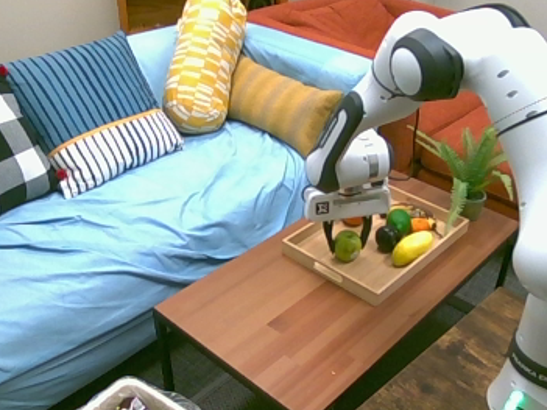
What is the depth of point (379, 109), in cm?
106.7
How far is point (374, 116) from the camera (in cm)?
107.6
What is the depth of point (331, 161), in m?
1.179
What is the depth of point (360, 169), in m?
1.224
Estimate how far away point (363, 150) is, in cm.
123.0
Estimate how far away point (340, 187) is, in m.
1.228
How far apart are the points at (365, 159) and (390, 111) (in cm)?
17.3
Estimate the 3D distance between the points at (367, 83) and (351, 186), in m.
0.233
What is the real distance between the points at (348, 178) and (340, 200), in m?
0.182
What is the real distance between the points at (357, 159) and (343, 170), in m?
0.041
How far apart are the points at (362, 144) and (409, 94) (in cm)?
22.1
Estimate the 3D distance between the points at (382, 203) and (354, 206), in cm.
6.5
